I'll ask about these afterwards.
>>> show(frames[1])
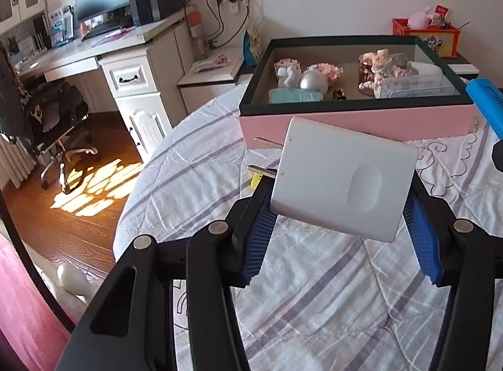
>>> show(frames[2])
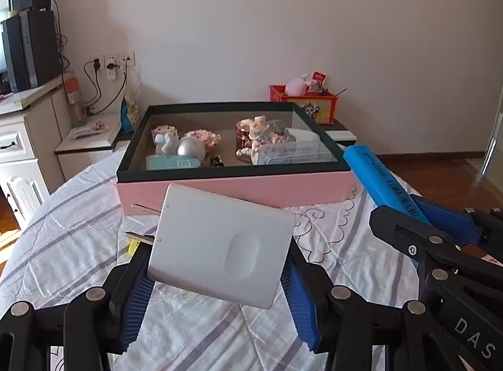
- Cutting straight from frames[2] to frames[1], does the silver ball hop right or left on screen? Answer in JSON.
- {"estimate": "right"}
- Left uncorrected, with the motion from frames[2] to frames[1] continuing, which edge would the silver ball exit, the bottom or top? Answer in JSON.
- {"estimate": "top"}
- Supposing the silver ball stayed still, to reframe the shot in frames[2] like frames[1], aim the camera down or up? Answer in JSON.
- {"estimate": "down"}
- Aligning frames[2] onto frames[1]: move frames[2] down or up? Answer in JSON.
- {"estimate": "up"}
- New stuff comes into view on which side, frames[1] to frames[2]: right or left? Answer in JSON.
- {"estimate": "right"}
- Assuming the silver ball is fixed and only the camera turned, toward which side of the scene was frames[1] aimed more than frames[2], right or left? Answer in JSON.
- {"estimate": "left"}
